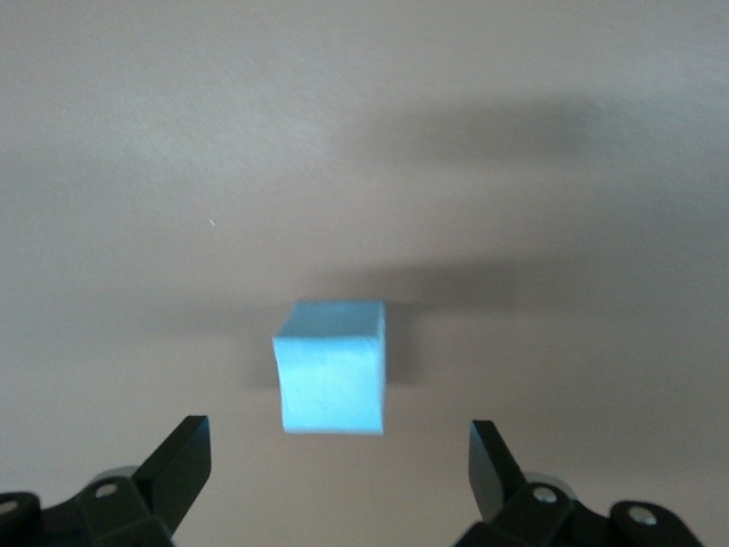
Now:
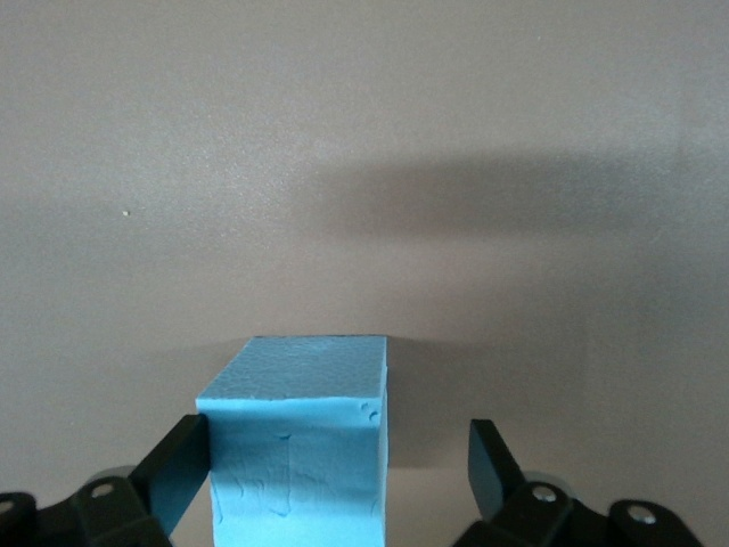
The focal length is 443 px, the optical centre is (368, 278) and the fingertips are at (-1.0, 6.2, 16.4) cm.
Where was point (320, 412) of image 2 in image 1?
[344, 346]
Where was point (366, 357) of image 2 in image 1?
[371, 315]
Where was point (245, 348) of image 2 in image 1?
[292, 307]
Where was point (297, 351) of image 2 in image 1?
[326, 311]
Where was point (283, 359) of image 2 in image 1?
[318, 315]
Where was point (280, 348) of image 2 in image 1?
[315, 308]
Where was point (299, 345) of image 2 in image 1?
[326, 307]
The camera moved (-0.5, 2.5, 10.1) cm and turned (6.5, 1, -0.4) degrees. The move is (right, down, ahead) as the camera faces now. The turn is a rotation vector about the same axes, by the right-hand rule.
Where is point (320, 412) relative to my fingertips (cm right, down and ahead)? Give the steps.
Same point in image 1: (344, 346)
Lens distortion: small, but there's too little parallax to triangulate reliably
Depth by eye ≈ 13.1 cm
Right of the camera = (x - centre x) × depth / focal length = (320 - 368) × 13.1 / 443 = -1.4 cm
Down from the camera = (y - centre y) × depth / focal length = (412 - 278) × 13.1 / 443 = 4.0 cm
Offset = (right, down, depth) - fingertips = (-1.4, 4.0, 13.1) - (-1.0, 6.2, 16.4) = (-0.4, -2.2, -3.3) cm
Would closing now pinch that exact spot? no
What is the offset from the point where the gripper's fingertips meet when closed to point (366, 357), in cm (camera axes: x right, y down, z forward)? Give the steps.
Same point in image 1: (371, 315)
Lens distortion: small, but there's too little parallax to triangulate reliably
Depth by eye ≈ 16.2 cm
Right of the camera = (x - centre x) × depth / focal length = (366 - 368) × 16.2 / 443 = -0.1 cm
Down from the camera = (y - centre y) × depth / focal length = (357 - 278) × 16.2 / 443 = 2.9 cm
Offset = (right, down, depth) - fingertips = (-0.1, 2.9, 16.2) - (-1.0, 6.2, 16.4) = (0.9, -3.3, -0.2) cm
Would closing now pinch that exact spot? no
